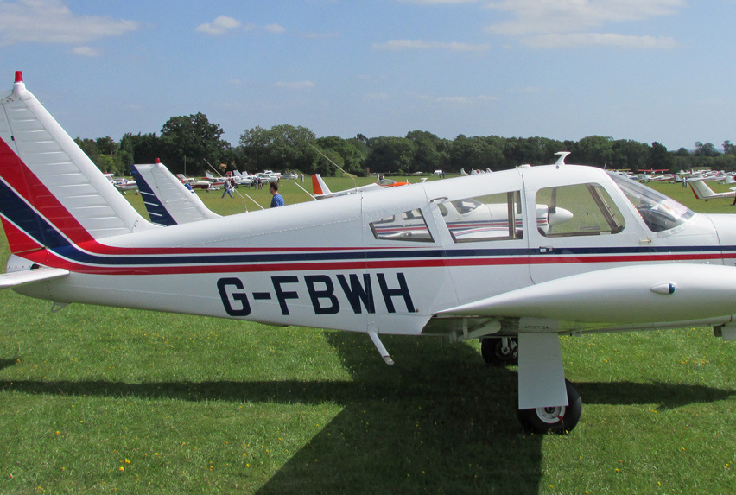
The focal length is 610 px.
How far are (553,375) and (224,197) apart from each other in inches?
1807

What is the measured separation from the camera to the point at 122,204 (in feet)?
21.5

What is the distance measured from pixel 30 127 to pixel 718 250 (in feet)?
22.2

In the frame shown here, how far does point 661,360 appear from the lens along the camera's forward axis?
7.04 metres

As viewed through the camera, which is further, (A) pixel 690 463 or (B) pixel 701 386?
(B) pixel 701 386

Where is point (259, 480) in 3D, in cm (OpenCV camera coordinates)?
(-79, 170, 460)

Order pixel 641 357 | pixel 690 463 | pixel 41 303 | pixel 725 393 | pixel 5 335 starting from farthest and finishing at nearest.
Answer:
pixel 41 303, pixel 5 335, pixel 641 357, pixel 725 393, pixel 690 463

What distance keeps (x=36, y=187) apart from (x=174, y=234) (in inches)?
64.7

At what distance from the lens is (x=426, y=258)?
5370mm

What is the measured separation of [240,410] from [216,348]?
2224mm

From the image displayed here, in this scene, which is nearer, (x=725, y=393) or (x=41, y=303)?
(x=725, y=393)

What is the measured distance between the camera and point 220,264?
5826mm

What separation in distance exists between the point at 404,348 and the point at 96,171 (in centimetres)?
423

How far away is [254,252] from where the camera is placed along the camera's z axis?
5.75 m

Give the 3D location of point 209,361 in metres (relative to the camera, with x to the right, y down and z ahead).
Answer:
(-1.88, 1.35, 7.48)

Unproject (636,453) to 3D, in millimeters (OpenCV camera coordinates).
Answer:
(2126, 1625, 4794)

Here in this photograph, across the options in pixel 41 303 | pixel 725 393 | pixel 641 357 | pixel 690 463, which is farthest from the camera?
pixel 41 303

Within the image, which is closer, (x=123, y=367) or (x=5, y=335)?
(x=123, y=367)

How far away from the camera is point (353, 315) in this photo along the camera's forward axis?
5.60 metres

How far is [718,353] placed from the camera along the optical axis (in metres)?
7.20

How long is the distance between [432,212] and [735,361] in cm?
427

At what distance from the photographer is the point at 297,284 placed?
224 inches

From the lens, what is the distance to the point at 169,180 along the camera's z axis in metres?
12.6
